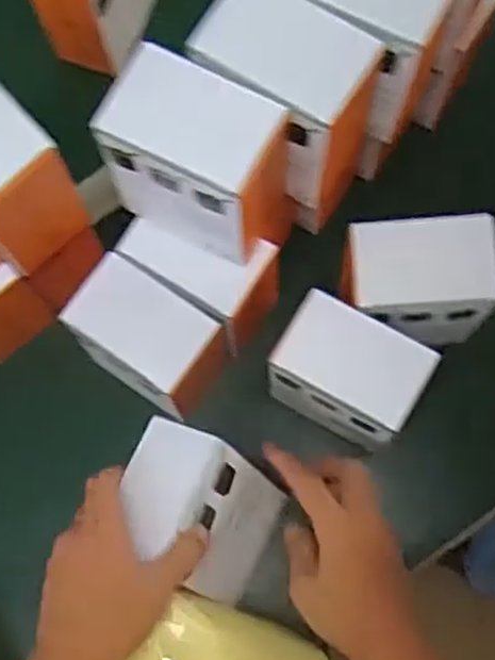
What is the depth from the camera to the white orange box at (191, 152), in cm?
51.1
